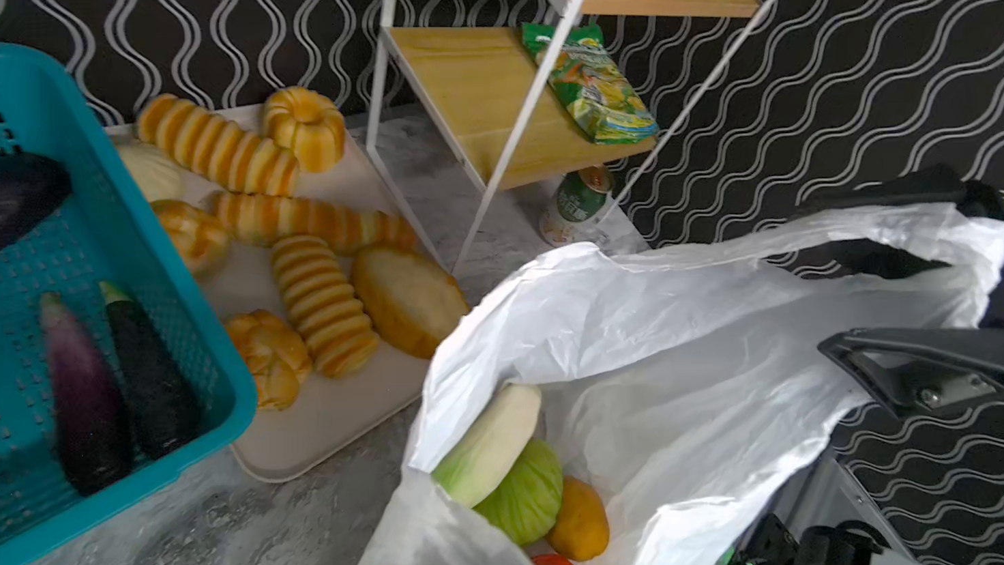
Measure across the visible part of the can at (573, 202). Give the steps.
True span ≈ 6.6 cm
Endpoints: (554, 192), (599, 216)
Span in pixels = √((599 - 554)² + (216 - 192)²) = 51 px
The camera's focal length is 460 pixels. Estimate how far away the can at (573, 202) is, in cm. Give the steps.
Depth = focal length × true span / span in pixels = 460 × 6.6 / 51 = 59.5 cm
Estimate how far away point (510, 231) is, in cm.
64.6
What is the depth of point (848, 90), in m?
0.543
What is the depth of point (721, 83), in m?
0.642
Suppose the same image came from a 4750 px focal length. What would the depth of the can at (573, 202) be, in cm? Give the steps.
Depth = focal length × true span / span in pixels = 4750 × 6.6 / 51 = 614.7 cm
